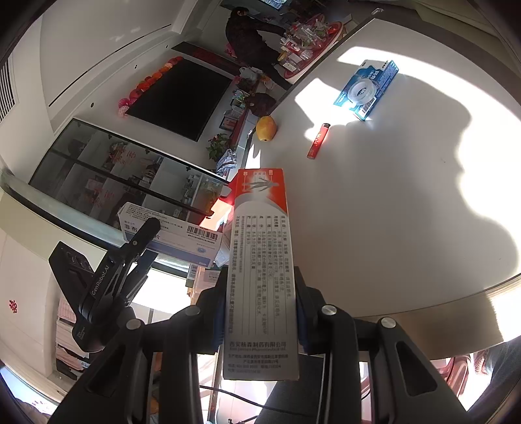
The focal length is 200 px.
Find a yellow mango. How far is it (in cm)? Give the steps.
Location: (266, 128)
Edges: (255, 127), (277, 129)
Apparent size = sqrt((277 - 255)**2 + (129 - 127)**2) = 22 px
Actual size ~ 6.2 cm
Depth = focal length * actual size / apparent size = 200 * 6.2 / 22 = 56.4 cm
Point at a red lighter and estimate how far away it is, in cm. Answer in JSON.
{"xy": [318, 140], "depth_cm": 33.6}
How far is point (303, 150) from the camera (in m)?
0.384
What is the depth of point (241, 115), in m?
2.737
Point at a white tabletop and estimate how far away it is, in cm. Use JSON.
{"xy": [407, 212], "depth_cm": 16.6}
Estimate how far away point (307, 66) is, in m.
1.101
